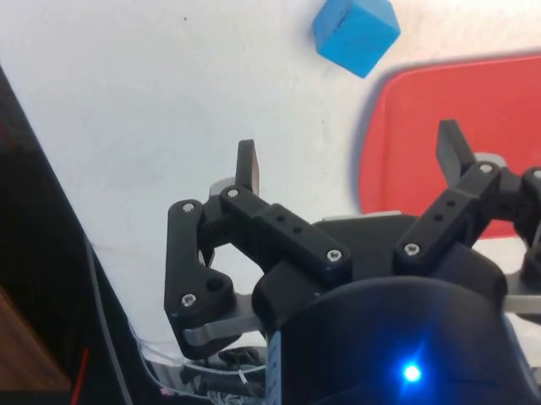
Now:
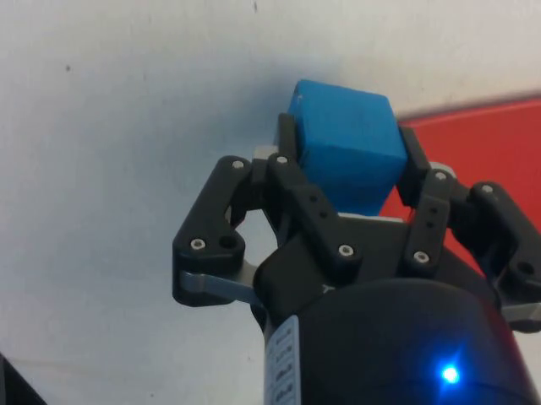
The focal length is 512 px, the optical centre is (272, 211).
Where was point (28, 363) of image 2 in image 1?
[106, 248]
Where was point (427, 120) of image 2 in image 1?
[420, 70]
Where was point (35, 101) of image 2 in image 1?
[158, 41]
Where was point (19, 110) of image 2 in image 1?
[145, 46]
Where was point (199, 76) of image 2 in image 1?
[269, 30]
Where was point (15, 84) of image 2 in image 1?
[147, 29]
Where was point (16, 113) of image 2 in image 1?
[143, 49]
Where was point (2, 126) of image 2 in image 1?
[132, 57]
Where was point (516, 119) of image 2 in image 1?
[480, 74]
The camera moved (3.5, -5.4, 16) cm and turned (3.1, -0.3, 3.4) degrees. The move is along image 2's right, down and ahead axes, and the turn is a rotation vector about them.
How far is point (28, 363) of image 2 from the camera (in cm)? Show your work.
In image 1: (106, 248)
Lens distortion: small
Without the rotation = (106, 248) rotated by (-3.1, 0.3, -3.4) degrees = (111, 286)
Shift in x = 111 - 28 = 83 px
Pixels from centre = 111 - 272 = -161 px
Depth = (focal length · move right - pixels from centre · move ahead) / shift = (512 · 3.5 - (-161) · 16) / 83 = (1792 - (-2576)) / 83 = 4368 / 83 = 52.6 cm
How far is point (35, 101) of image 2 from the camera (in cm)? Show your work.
In image 1: (158, 41)
Lens distortion: small
Without the rotation = (158, 41) rotated by (-3.1, 0.3, -3.4) degrees = (154, 78)
Shift in x = 154 - 35 = 119 px
Pixels from centre = 154 - 272 = -118 px
Depth = (focal length · move right - pixels from centre · move ahead) / shift = (512 · 3.5 - (-118) · 16) / 119 = (1792 - (-1888)) / 119 = 3680 / 119 = 30.9 cm
